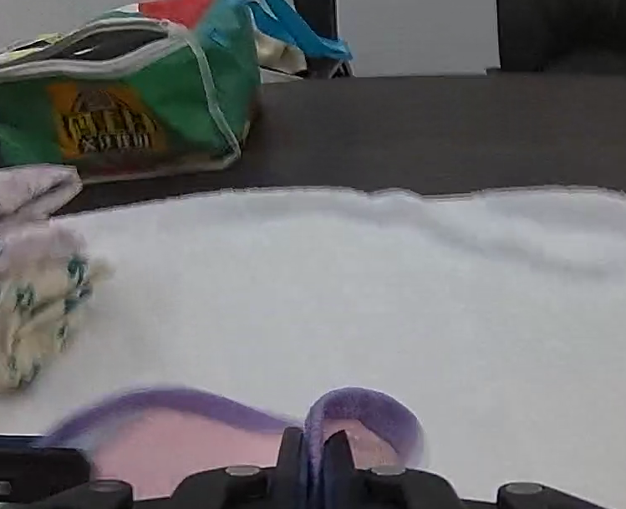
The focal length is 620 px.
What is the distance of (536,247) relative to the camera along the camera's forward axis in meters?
0.382

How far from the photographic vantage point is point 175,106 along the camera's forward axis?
570 millimetres

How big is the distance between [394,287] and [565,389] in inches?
4.98

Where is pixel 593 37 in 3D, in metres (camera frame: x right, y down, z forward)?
(0.643, -0.508, 1.278)

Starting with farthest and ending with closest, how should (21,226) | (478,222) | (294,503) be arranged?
(478,222)
(21,226)
(294,503)

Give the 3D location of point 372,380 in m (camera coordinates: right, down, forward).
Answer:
(0.029, 0.061, 0.296)

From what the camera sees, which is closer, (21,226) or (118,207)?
(21,226)

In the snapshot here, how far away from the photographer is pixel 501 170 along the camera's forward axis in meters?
0.520

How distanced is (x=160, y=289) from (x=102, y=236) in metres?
0.108

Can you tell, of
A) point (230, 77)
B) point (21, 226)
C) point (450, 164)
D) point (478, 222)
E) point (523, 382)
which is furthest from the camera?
point (230, 77)

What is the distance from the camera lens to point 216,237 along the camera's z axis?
45.3cm

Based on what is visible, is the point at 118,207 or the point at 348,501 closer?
the point at 348,501

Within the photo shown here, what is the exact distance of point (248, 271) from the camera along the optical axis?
404 mm

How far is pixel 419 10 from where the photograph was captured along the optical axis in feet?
7.488

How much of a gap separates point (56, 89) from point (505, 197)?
0.436 metres

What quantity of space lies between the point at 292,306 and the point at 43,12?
2812mm

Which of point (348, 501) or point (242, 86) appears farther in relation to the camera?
point (242, 86)

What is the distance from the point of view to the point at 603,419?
0.251 m

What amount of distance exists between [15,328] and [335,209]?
0.805ft

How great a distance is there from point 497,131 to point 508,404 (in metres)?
0.407

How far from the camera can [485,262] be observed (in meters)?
0.378

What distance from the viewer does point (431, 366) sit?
30.1 centimetres

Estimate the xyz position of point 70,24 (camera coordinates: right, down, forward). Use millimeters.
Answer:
(-1109, -1069, 2591)
